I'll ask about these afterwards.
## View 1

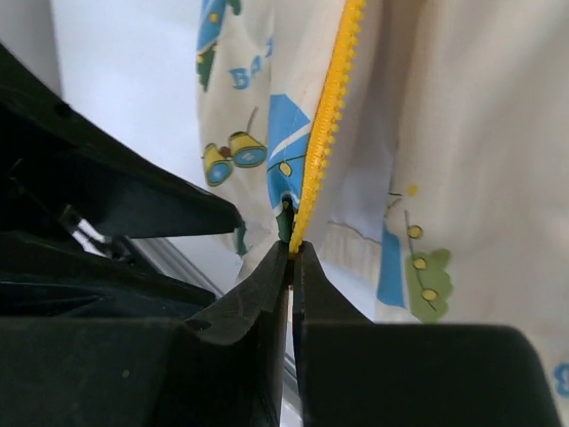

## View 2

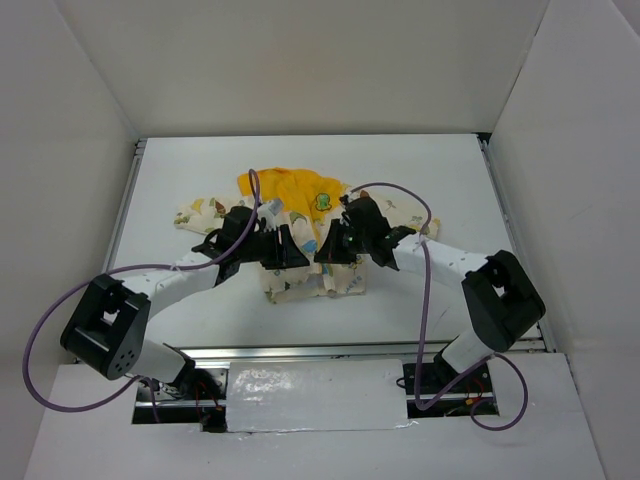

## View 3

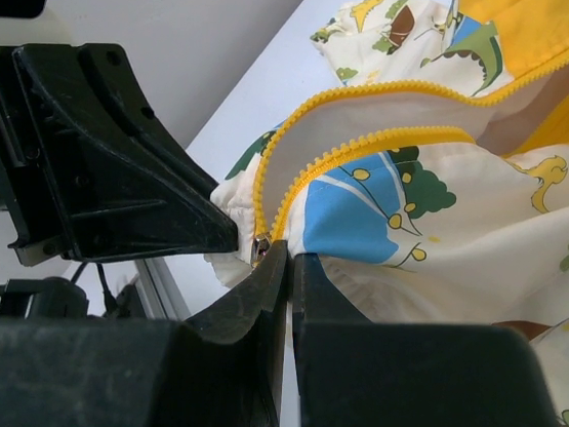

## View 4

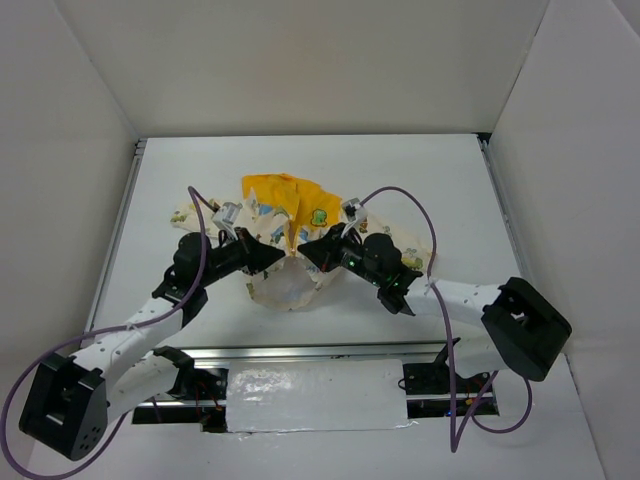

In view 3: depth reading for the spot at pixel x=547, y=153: 0.18 metres
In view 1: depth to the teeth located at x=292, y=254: 0.13 metres
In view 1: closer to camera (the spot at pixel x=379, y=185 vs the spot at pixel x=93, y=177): the spot at pixel x=93, y=177
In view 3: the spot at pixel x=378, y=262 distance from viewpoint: 0.13 metres
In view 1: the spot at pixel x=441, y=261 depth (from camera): 0.19 metres
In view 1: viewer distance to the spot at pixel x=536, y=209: 0.16 metres
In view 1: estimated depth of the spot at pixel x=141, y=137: 0.42 metres
